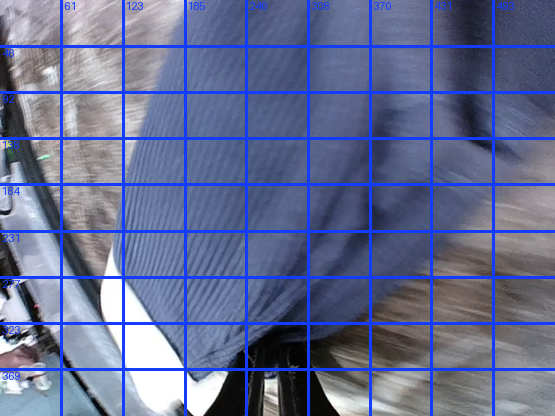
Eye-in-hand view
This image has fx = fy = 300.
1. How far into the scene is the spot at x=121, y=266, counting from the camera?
137 mm
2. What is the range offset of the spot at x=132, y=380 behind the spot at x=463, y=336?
152 mm
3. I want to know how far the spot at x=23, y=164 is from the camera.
235 mm
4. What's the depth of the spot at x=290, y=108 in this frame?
65 mm
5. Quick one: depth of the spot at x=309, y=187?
68 mm
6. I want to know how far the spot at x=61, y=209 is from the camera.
187 mm
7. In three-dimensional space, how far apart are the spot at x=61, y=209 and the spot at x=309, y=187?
205 mm
